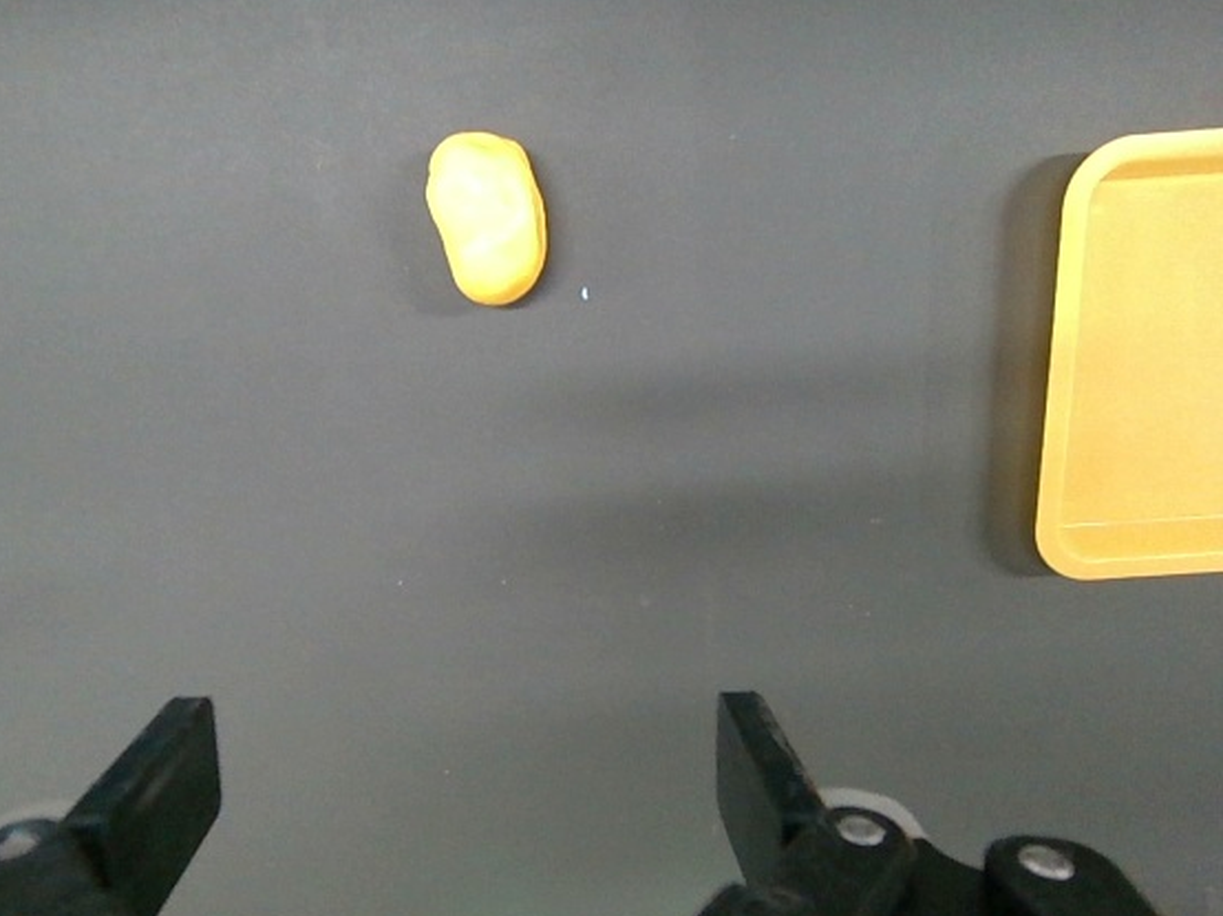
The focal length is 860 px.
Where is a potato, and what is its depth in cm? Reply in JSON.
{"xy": [486, 217], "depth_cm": 46.3}
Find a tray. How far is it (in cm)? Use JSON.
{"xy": [1135, 352], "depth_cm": 51.6}
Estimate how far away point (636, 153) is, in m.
0.496
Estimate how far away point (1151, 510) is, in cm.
54.3
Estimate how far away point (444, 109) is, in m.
0.490
